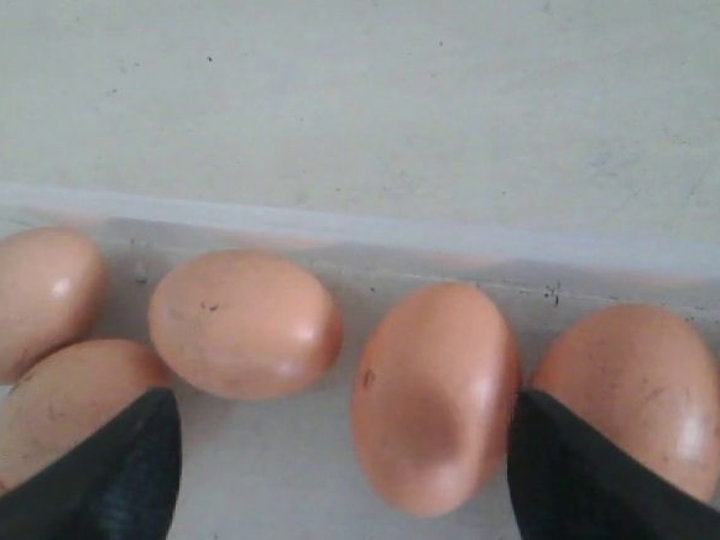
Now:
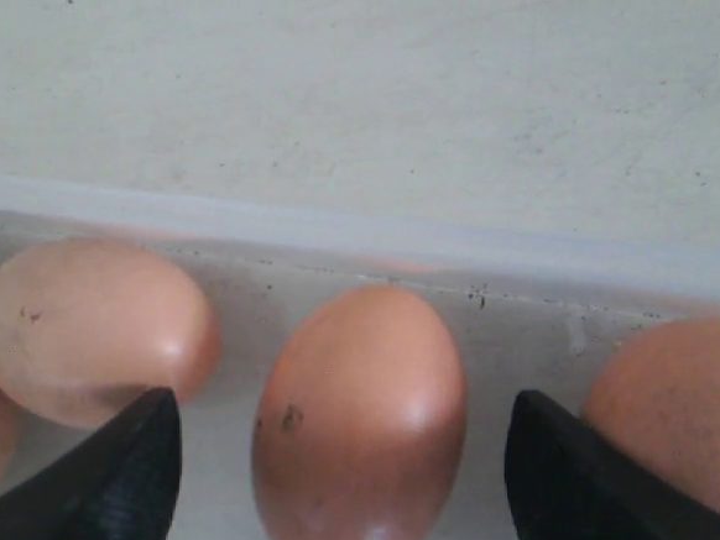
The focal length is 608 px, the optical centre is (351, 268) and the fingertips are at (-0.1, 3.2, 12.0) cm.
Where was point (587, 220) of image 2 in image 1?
[655, 231]
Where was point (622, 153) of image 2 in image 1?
[686, 176]
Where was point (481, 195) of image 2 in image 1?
[562, 212]
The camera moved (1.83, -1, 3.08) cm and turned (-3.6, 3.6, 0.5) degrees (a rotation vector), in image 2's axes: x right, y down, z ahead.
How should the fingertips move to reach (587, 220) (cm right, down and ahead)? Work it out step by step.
Same point in image 1: (655, 231)
Lens distortion: small
Without the rotation = (655, 231) rotated by (3.6, -3.6, -0.5) degrees = (610, 192)
Shift in y = 192 - 220 = -28 px
Pixels from centre = 192 - 268 = -76 px
Depth = (focal length · move down - pixels from centre · move ahead) / shift = (608 · (-1) - (-76) · 3.08) / (-28) = (-608 - (-234.08)) / (-28) = -373.92 / (-28) = 13.4 cm
Right of the camera = (x - centre x) · depth / focal length = (587 - 351) · 13.4 / 608 = 5.2 cm
Down from the camera = (y - centre y) · depth / focal length = (220 - 268) · 13.4 / 608 = -1.1 cm
From the fingertips = (right, down, depth) - fingertips = (5.2, -1.1, 13.4) - (-0.1, 3.2, 12.0) = (5.3, -4.3, 1.4) cm
If I closed now, would that point be between the fingertips? no
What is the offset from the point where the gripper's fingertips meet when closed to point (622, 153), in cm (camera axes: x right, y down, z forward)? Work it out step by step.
Same point in image 1: (686, 176)
Lens distortion: small, but the shift is too small to rely on once the turn is undone
Depth ≈ 13.7 cm
Right of the camera = (x - centre x) · depth / focal length = (622 - 351) · 13.7 / 608 = 6.1 cm
Down from the camera = (y - centre y) · depth / focal length = (153 - 268) · 13.7 / 608 = -2.6 cm
From the fingertips = (right, down, depth) - fingertips = (6.1, -2.6, 13.7) - (-0.1, 3.2, 12.0) = (6.2, -5.8, 1.7) cm
If I closed now, would that point be between the fingertips? no
